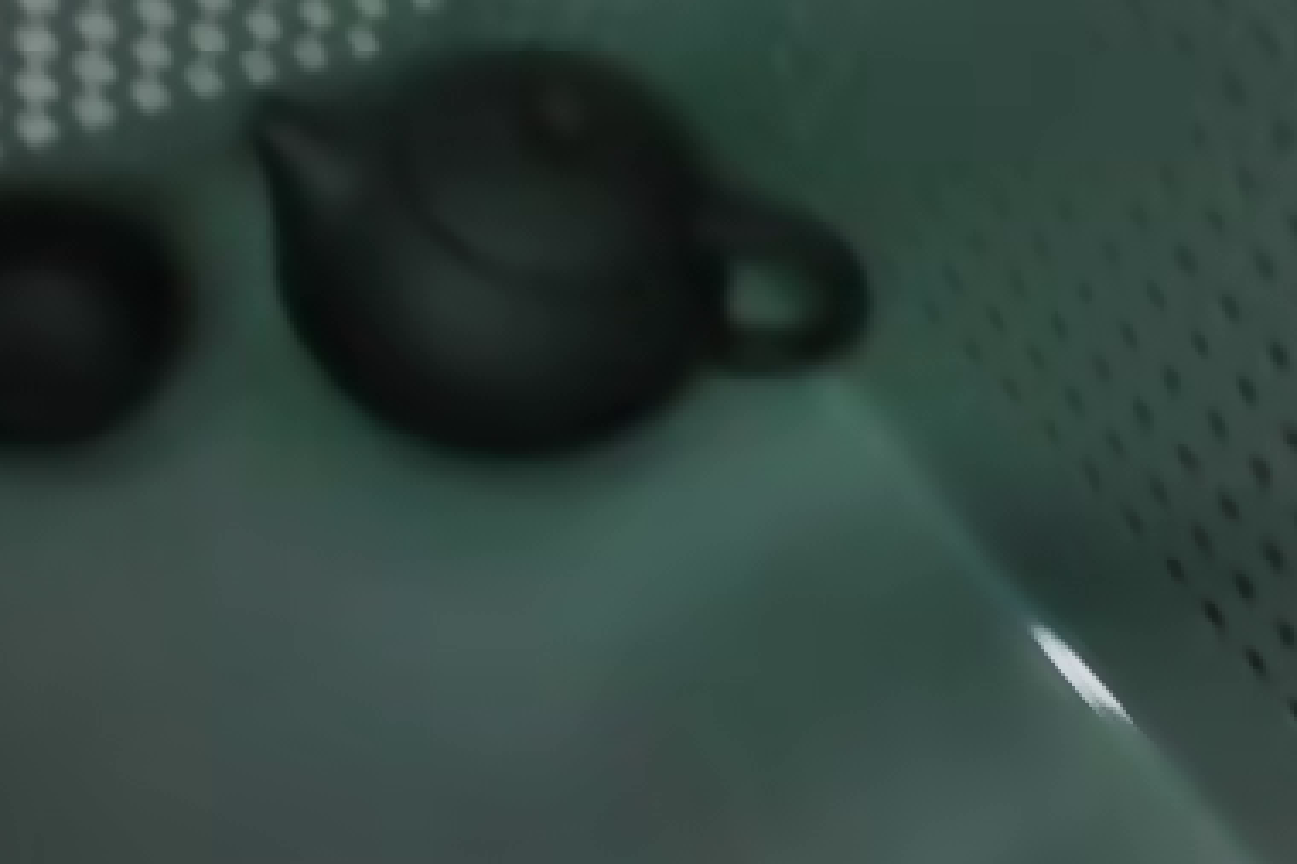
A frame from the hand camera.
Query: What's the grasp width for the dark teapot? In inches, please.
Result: 3.2 in
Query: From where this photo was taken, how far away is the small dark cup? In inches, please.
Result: 13.5 in
